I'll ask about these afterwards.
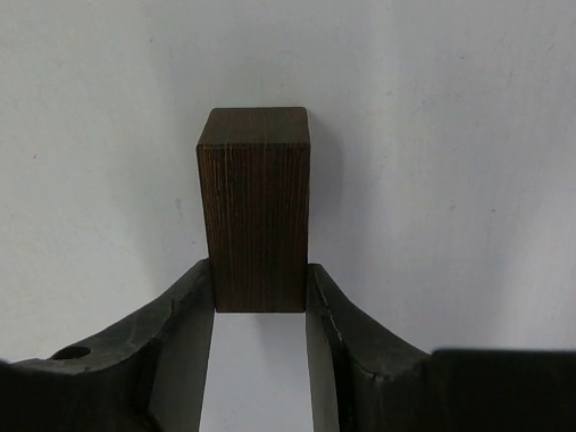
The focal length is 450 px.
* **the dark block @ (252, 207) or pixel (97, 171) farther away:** pixel (97, 171)
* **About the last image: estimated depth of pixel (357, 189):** 154 millimeters
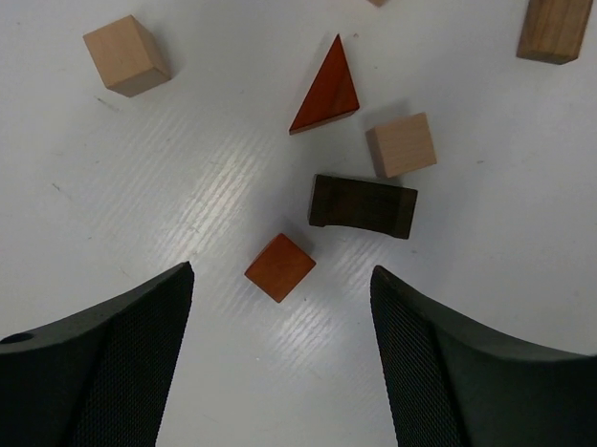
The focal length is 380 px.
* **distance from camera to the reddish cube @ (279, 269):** 234 millimeters
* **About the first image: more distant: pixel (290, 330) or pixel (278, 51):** pixel (290, 330)
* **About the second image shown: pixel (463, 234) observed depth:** 250 millimeters
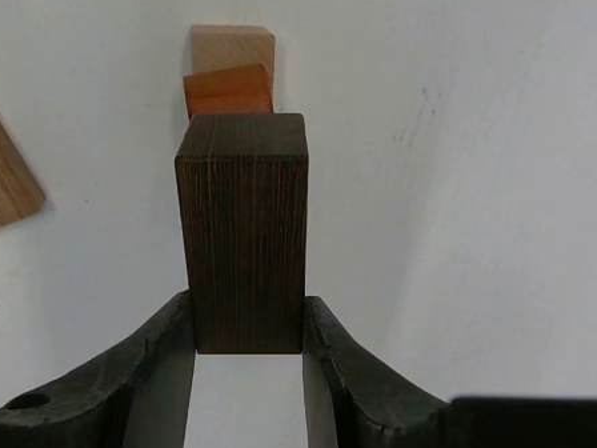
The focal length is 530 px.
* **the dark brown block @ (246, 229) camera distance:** 127 millimeters
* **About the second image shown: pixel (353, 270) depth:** 252 millimeters
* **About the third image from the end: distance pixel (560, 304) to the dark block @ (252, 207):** 139 millimeters
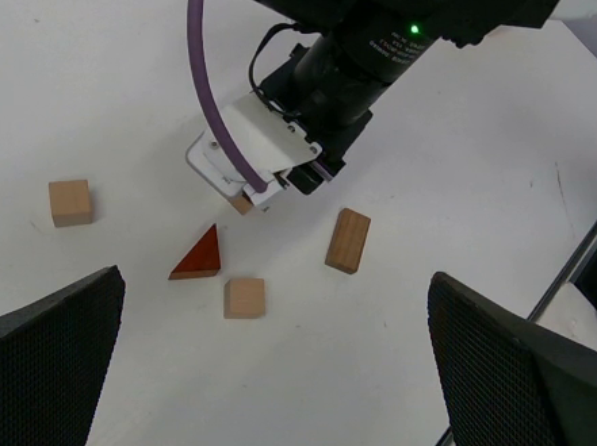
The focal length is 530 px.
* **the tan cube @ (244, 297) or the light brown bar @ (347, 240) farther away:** the light brown bar
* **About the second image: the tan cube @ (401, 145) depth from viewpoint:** 212 millimeters
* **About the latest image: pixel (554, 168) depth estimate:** 661 millimeters
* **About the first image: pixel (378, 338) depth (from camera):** 85 millimeters
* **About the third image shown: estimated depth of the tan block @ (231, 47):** 190 millimeters
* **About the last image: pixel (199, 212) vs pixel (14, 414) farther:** pixel (199, 212)
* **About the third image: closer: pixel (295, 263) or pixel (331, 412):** pixel (331, 412)
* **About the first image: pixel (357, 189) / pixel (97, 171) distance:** 89 millimeters
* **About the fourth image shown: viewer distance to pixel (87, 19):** 516 millimeters
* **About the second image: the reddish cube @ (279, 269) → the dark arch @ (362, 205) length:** 66 millimeters
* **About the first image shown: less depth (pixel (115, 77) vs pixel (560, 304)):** pixel (115, 77)
